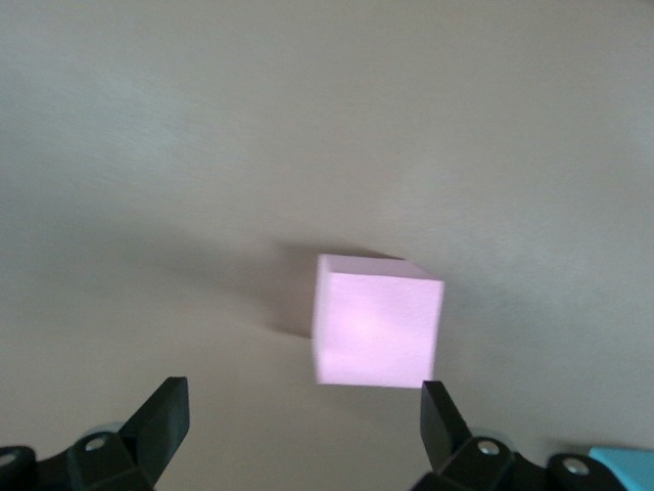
From the camera's viewpoint, would 'go left of the small matte purple foam cube at (378,306)' be a good hint for finding the light blue block at (632,465)? no
Sliding the light blue block at (632,465) straight sideways in the image until it meets the small matte purple foam cube at (378,306), which direction would it travel: right or left? left
